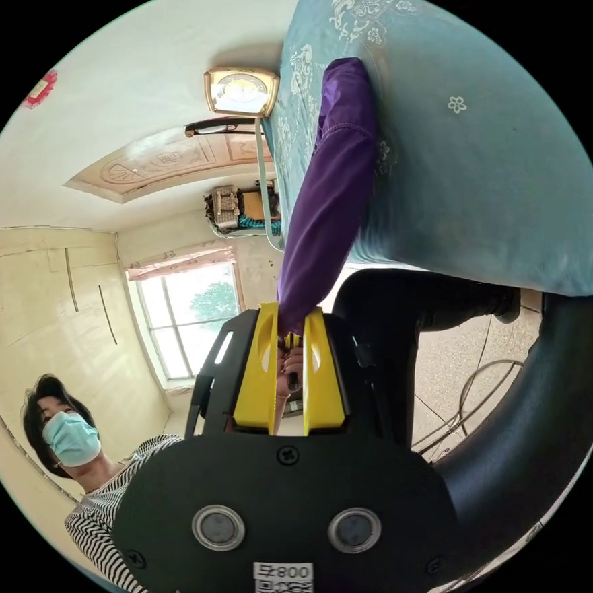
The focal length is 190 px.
Operator: Tell me if the spot at (x=285, y=159) is farther away than the spot at (x=171, y=324).
Robot: nope
Operator: Report the depth value at the spot at (x=223, y=281). Report lengths in feet.
Robot: That's 11.4 ft.
Operator: The spot at (x=233, y=169) or the spot at (x=221, y=441): which one is nearer the camera?
Robot: The spot at (x=221, y=441) is closer to the camera.
Operator: Say the depth of the spot at (x=159, y=186). Report lengths in feet.
Robot: Close to 5.9 ft.
